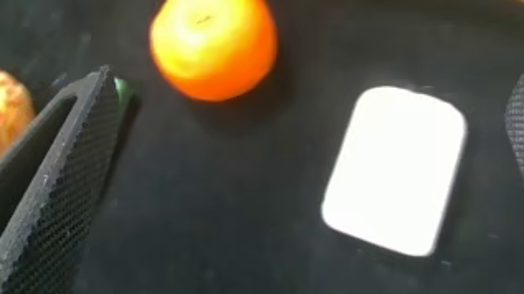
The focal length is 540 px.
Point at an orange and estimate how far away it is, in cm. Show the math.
Location: (212, 27)
Edges: (159, 65), (269, 10)
Size in the image = √((269 − 159)² + (65 − 10)²) = 123 px
Actual size ≈ 7.2 cm
Distance from the camera = focal length × actual size / size in the image = 540 × 7.2 / 123 = 31.6 cm
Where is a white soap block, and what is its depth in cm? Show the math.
Location: (387, 194)
Edges: (373, 242), (417, 95)
Size in the image = √((417 − 373)² + (242 − 95)²) = 153 px
Actual size ≈ 8.7 cm
Distance from the camera = focal length × actual size / size in the image = 540 × 8.7 / 153 = 30.7 cm
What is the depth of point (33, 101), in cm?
37.5
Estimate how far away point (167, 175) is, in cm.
33.2
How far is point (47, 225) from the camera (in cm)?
8.9
